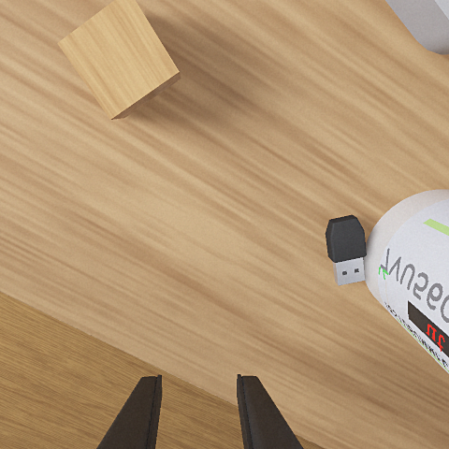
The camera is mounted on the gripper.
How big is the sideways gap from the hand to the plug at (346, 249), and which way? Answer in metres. Should be 0.063 metres right.
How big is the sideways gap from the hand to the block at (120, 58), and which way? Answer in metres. Should be 0.025 metres left.
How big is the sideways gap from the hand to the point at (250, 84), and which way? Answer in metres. Should be 0.020 metres right.
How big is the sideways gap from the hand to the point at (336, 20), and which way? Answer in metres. Should be 0.051 metres right.
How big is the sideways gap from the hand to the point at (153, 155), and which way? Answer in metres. Should be 0.018 metres left.
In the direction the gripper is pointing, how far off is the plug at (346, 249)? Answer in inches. Roughly 1.4 inches.
